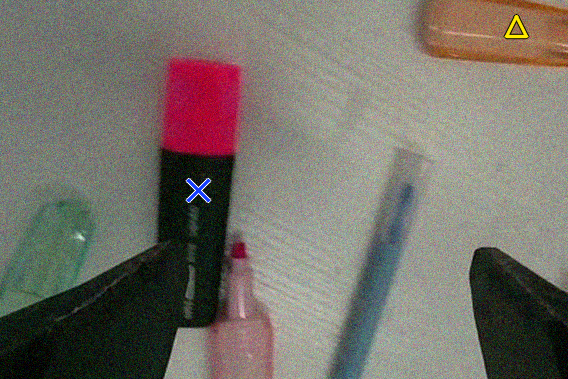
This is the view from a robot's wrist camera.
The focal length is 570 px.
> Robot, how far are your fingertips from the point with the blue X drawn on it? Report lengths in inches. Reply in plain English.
Roughly 3.1 inches.
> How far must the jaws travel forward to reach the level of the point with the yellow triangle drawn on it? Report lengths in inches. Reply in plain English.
Approximately 4.5 inches.
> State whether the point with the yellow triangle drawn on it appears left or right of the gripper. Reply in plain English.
The point with the yellow triangle drawn on it? right.
